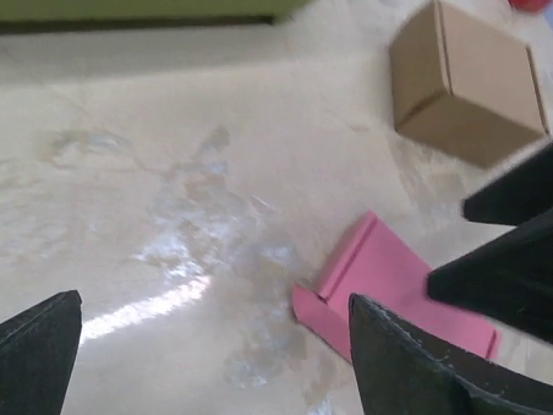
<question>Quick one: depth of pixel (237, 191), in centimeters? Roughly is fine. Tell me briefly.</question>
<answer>From the lens, pixel (237, 191) is about 32 cm away.</answer>
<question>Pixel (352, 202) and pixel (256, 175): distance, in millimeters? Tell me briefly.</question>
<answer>The straight-line distance between pixel (352, 202) and pixel (256, 175) is 80 mm.</answer>
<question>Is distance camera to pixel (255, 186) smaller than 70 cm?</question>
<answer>yep</answer>
